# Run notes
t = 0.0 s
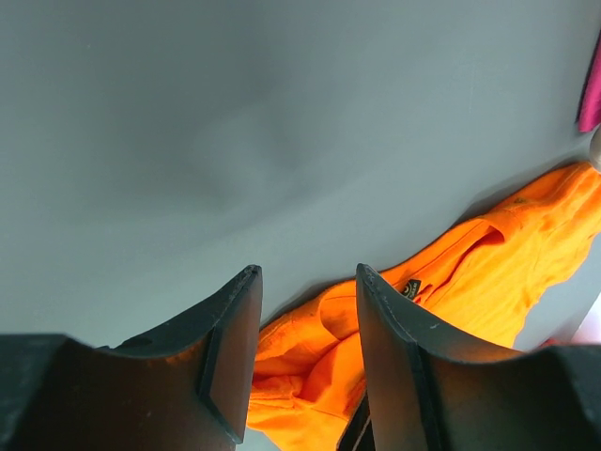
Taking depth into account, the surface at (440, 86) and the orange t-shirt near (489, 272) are 8.5 in apart.
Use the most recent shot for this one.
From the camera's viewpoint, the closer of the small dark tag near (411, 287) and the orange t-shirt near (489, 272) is the small dark tag.
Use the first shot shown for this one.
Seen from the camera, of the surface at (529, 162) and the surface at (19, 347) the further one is the surface at (529, 162).
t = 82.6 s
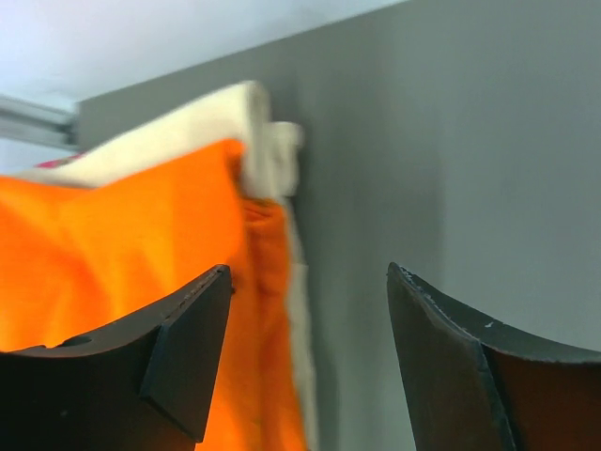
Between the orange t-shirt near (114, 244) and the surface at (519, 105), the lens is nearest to the surface at (519, 105).
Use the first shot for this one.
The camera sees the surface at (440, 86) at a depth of 7.0 in.
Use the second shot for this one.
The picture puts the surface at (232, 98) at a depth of 6.6 in.
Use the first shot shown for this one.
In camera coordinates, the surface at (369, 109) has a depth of 6.5 in.
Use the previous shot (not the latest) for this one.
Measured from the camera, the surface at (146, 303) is 6.7 in away.
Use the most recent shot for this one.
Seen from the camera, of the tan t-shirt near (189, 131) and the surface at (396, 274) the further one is the tan t-shirt near (189, 131).
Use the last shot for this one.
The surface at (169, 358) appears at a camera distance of 3.4 in.
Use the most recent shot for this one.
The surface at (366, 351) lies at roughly 7.2 in from the camera.
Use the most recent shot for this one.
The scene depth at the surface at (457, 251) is 6.4 in.
